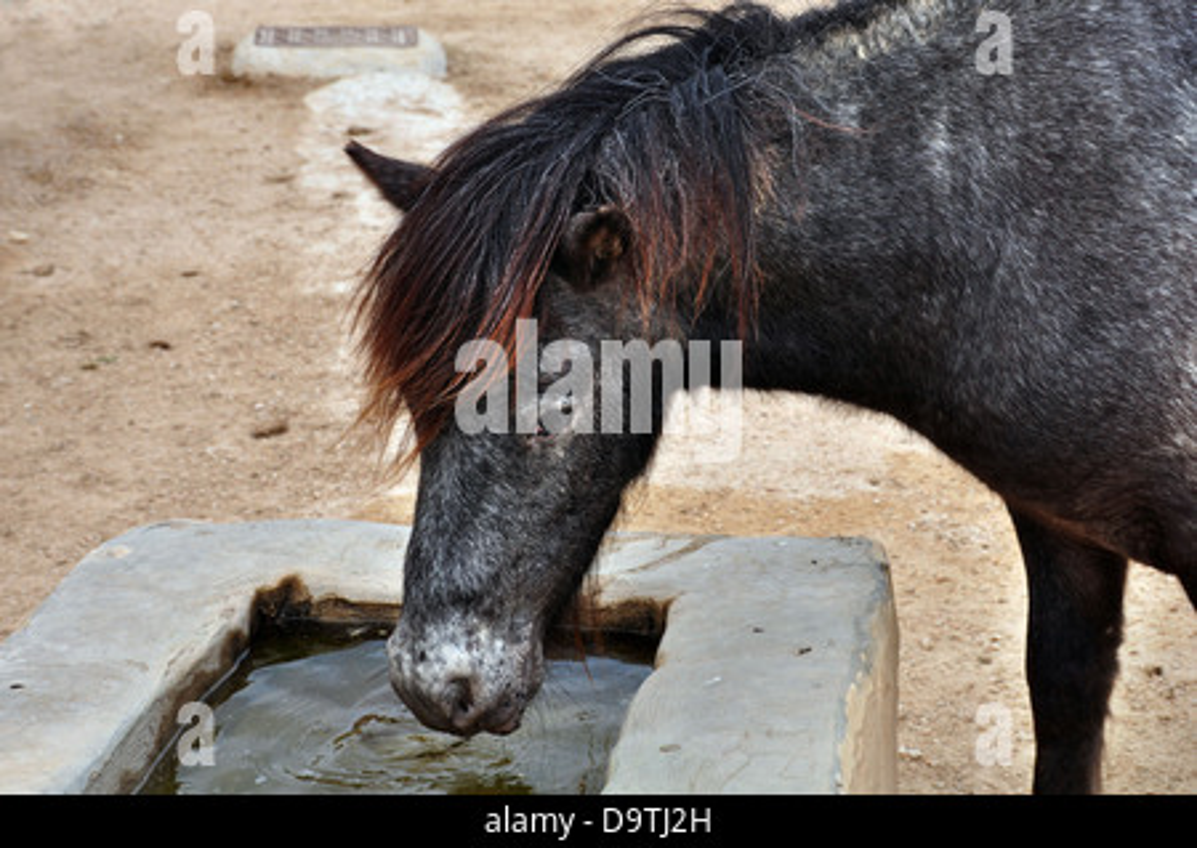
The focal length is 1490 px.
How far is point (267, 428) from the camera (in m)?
5.393
